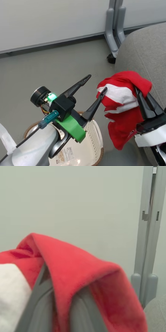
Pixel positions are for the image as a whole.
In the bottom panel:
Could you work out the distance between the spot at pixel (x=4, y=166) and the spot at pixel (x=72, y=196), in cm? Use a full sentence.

The direct distance between the spot at pixel (x=4, y=166) and the spot at pixel (x=72, y=196) works out to 30.3 cm.

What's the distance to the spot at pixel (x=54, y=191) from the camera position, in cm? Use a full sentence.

The depth of the spot at pixel (x=54, y=191) is 73.4 cm.

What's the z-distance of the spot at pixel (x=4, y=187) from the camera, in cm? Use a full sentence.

The depth of the spot at pixel (x=4, y=187) is 73.2 cm.

